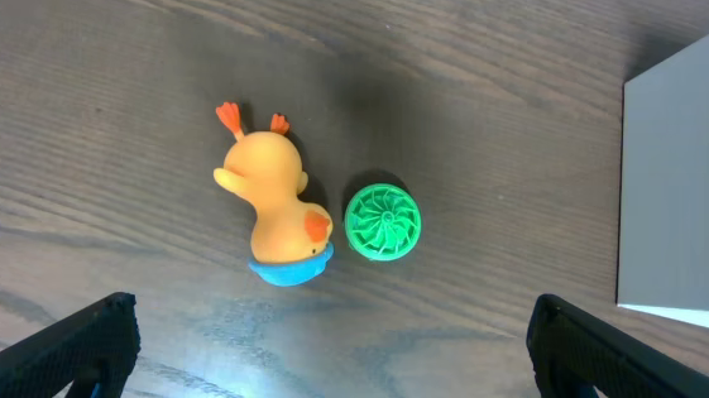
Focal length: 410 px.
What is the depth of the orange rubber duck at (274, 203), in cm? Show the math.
True size ≈ 12.5 cm
Edge pixels: (234, 103), (306, 281)
Size in the image = √((306 - 234)² + (281 - 103)²) = 192 px
Depth = focal length × true size / size in the image = 410 × 12.5 / 192 = 26.7 cm
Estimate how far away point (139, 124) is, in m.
0.304
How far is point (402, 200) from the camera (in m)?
0.277
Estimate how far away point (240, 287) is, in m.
0.281
